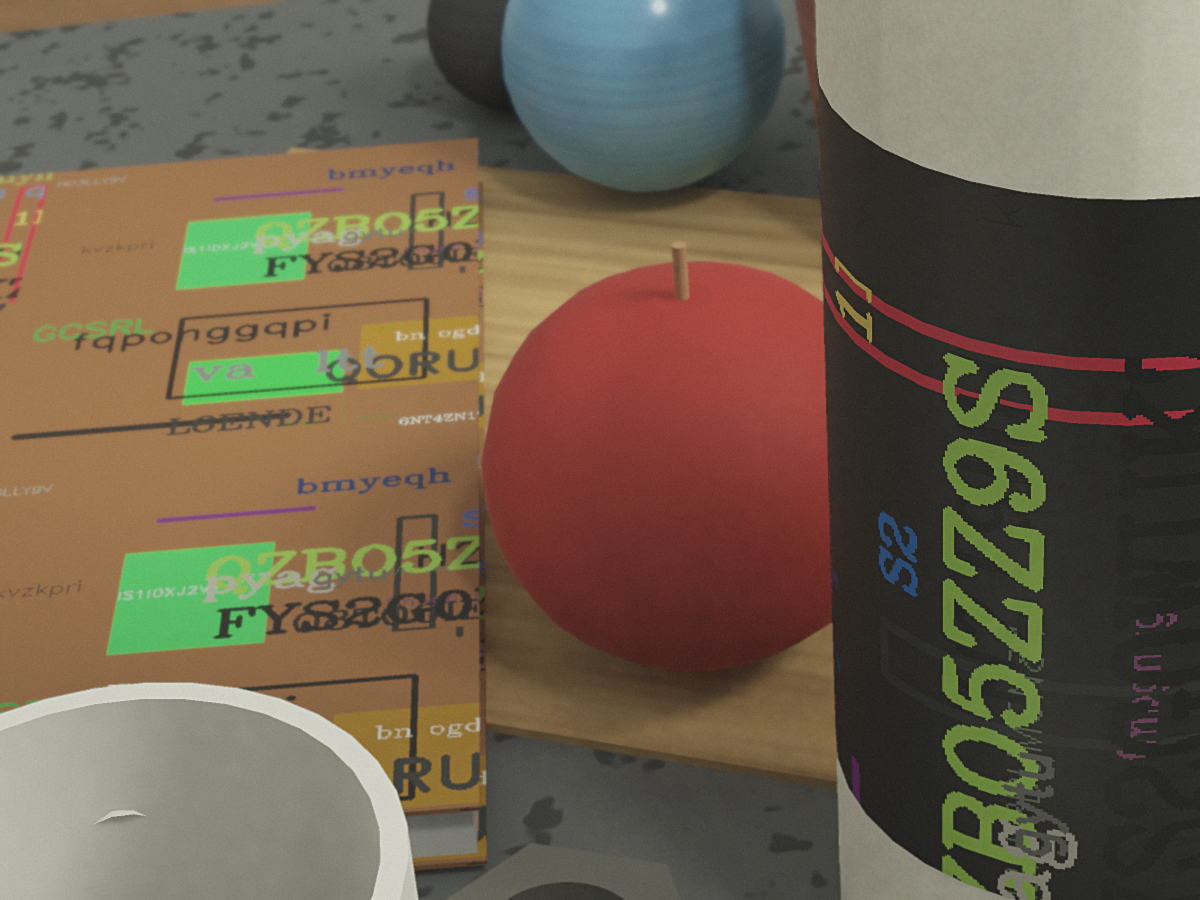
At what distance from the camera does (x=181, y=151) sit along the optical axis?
67.2cm

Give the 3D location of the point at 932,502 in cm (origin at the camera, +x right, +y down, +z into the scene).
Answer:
(4.2, 0.7, 33.7)

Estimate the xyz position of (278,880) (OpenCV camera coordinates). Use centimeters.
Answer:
(-3.9, 5.3, 32.3)

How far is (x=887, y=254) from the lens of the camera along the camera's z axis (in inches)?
12.75

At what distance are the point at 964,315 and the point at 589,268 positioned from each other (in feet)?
0.948

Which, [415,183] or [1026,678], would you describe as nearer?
[1026,678]

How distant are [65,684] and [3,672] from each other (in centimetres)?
1.3

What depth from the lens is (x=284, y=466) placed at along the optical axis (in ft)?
1.704

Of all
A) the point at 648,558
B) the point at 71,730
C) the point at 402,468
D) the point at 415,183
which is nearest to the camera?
the point at 71,730

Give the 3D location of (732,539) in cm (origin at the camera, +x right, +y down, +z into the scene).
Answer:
(2.2, 1.5, 43.6)

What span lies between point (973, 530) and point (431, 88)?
0.384m

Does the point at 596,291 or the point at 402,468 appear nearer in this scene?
the point at 596,291

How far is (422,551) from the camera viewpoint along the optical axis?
492mm

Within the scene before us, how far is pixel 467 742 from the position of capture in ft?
1.458

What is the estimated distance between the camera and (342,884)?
31.5 cm

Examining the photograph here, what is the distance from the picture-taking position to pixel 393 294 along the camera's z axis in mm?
573

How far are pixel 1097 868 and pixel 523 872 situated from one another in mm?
94

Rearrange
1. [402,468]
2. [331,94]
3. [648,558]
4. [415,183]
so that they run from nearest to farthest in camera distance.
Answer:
[648,558] < [402,468] < [415,183] < [331,94]

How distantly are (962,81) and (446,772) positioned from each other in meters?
0.179

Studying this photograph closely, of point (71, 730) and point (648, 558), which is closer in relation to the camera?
point (71, 730)

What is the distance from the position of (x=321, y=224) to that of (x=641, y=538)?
19.1 centimetres

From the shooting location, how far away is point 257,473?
0.518 meters

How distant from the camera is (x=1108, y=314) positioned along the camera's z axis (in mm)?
310
